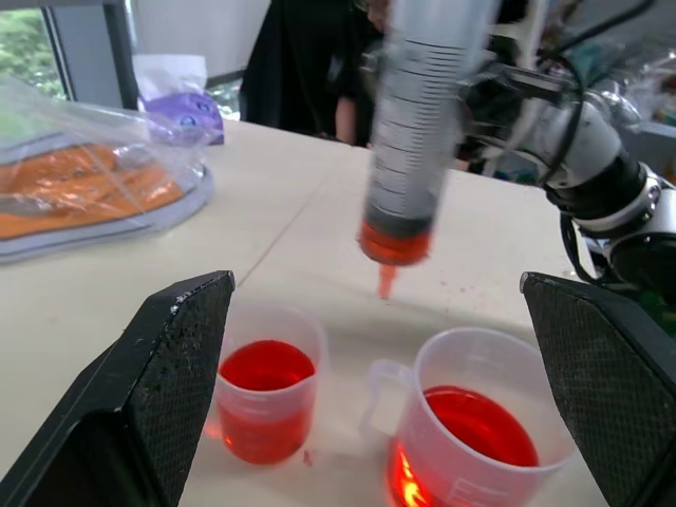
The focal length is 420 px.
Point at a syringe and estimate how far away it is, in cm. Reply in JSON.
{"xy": [416, 85], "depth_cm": 16.7}
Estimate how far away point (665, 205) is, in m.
0.297
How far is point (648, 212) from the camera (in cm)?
29.5
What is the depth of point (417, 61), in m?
0.162
